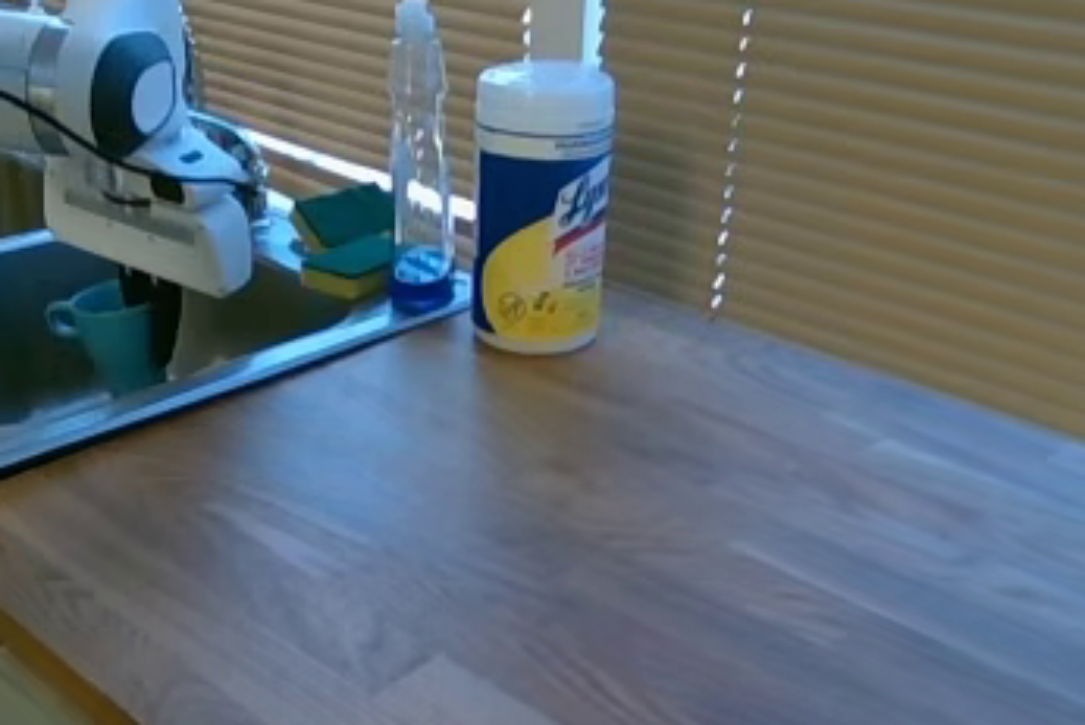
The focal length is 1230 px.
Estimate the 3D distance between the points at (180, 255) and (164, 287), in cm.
4.9
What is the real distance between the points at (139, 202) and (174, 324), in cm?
12.8
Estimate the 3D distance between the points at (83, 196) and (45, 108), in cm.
19.9
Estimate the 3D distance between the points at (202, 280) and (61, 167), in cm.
15.9
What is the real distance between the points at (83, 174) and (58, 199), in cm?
4.6
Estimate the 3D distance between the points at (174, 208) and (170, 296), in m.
0.11
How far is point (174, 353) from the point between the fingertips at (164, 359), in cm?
1.1
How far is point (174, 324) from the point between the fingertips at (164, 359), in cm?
4.1
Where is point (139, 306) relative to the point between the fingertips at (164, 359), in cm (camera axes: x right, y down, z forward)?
-1.3, -4.1, -3.7
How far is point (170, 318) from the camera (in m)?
1.08
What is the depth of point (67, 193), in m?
1.04
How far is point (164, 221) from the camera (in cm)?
100.0
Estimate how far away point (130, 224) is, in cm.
102.0
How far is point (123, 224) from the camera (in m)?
1.02
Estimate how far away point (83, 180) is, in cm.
102.3
